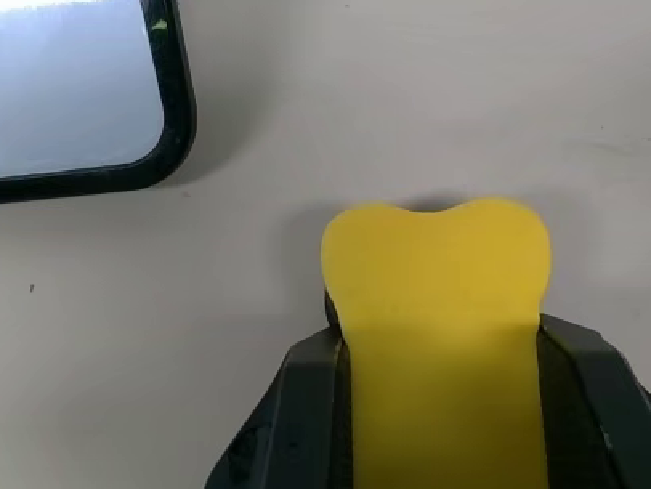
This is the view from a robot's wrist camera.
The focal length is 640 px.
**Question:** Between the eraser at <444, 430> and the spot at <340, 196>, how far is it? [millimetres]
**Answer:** The distance is about 47 millimetres.

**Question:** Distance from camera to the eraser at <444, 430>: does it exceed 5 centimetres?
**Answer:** Yes.

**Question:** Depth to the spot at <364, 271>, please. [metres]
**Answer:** 0.091 metres, roughly.

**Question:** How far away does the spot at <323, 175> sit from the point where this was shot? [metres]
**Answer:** Depth: 0.114 metres.

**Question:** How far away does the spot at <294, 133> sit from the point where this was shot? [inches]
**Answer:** Maybe 4.5 inches.

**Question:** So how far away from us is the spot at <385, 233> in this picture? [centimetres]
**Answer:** Depth: 9.3 centimetres.

